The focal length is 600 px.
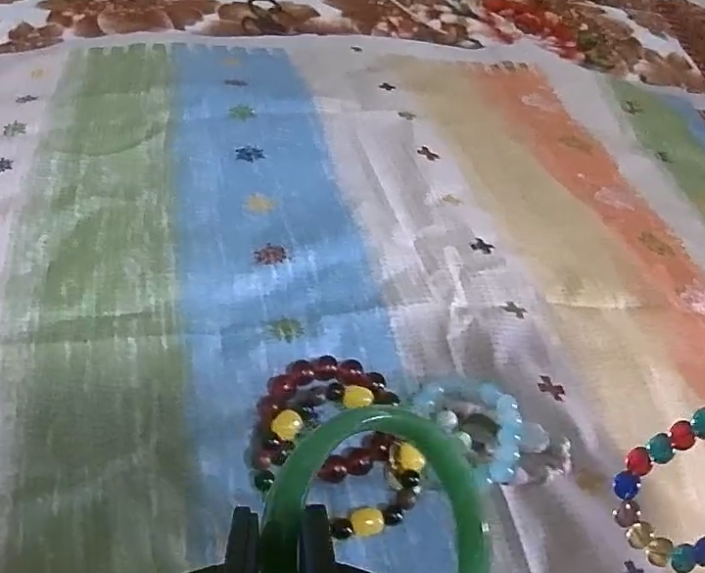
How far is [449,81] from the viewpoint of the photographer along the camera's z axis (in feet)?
1.990

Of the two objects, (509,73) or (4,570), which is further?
(509,73)

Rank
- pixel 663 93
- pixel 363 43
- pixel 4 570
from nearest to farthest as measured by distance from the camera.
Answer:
pixel 4 570
pixel 363 43
pixel 663 93

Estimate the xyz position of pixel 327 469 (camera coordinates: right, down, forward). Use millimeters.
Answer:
(-11, 83, 266)

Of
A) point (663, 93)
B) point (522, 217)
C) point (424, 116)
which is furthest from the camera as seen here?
point (663, 93)

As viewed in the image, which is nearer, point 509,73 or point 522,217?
point 522,217

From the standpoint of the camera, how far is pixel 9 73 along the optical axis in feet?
1.643

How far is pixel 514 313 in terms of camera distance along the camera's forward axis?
0.358 metres

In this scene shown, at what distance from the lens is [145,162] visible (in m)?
0.416

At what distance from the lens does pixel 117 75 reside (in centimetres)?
50.8

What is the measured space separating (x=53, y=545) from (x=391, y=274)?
0.793 feet

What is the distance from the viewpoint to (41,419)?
258 millimetres

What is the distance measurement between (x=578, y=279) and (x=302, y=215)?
0.632 ft

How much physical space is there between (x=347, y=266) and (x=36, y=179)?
0.229 m

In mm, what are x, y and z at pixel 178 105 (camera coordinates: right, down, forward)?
(-141, -157, 478)

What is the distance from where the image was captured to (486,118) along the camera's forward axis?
557 millimetres

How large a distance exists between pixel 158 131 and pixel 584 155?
15.51 inches

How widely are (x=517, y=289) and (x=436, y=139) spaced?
0.179 m

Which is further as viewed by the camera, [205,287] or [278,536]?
[205,287]

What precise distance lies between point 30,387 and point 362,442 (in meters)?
0.171

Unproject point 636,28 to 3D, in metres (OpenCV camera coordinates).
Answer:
(0.459, -0.422, 0.825)

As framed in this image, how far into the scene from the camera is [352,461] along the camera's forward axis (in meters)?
0.271

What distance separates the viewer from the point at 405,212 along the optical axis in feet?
1.366
